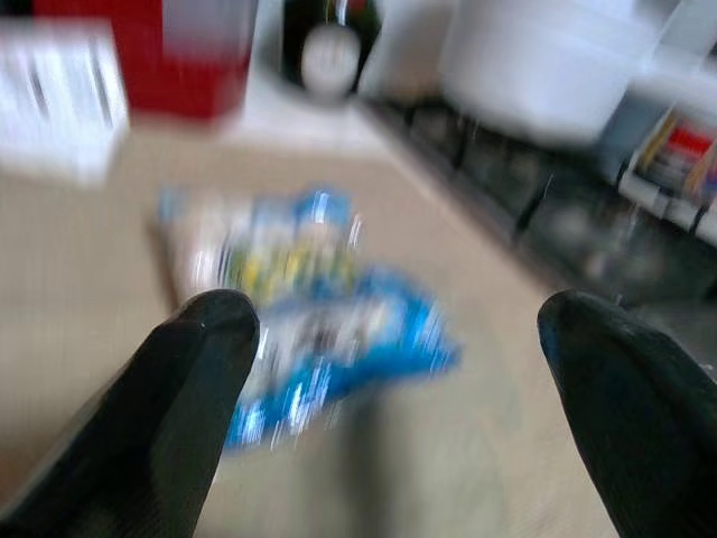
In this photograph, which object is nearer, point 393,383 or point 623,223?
point 393,383

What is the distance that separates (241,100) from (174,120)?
64mm

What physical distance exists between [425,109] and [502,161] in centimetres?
12.3

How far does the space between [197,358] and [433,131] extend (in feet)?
1.438

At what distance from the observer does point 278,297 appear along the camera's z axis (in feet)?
0.588

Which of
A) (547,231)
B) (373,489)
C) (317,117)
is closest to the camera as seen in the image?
(373,489)

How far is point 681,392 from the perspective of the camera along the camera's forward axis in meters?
0.062

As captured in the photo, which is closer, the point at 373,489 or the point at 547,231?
the point at 373,489

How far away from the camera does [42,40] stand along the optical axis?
25.2cm

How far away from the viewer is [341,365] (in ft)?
0.527

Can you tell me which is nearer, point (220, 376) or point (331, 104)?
point (220, 376)

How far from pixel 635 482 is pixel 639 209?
37.5 cm

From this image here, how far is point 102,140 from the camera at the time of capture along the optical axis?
27.1 cm

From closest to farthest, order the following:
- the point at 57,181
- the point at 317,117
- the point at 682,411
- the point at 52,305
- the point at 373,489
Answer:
the point at 682,411 → the point at 373,489 → the point at 52,305 → the point at 57,181 → the point at 317,117

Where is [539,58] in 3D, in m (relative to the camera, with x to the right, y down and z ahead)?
(0.151, -0.182, 0.388)

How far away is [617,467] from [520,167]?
414mm

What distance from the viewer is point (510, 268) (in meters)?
0.308

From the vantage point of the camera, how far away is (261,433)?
0.136 m

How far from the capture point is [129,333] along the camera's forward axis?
0.568 ft

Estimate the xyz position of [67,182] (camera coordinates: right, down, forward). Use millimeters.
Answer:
(-156, -47, 238)

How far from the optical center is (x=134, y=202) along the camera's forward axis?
243mm

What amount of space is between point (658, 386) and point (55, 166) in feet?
0.933

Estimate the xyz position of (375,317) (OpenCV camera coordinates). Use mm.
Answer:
(5, 19, 183)
